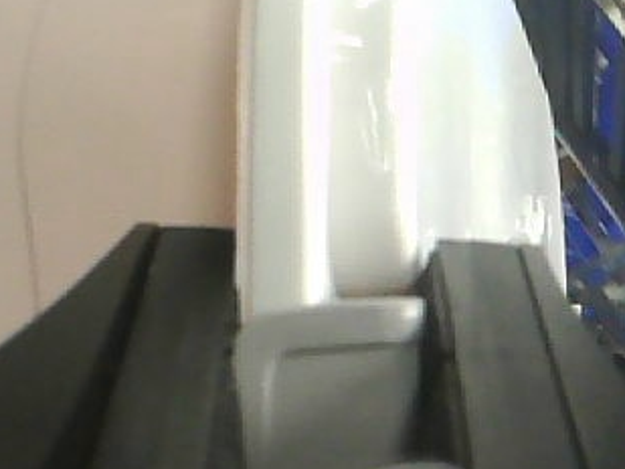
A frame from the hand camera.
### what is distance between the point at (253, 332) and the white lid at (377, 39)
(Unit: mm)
Around 39 mm, point to point.

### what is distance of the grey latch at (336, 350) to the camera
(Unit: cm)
Somewhere near 10.0 cm.

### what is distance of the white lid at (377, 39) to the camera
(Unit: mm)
115 mm.

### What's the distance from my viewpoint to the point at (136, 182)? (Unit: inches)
It's 5.1 in away.

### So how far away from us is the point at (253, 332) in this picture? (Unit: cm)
That's 9.8 cm.

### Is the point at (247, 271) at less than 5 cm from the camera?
No

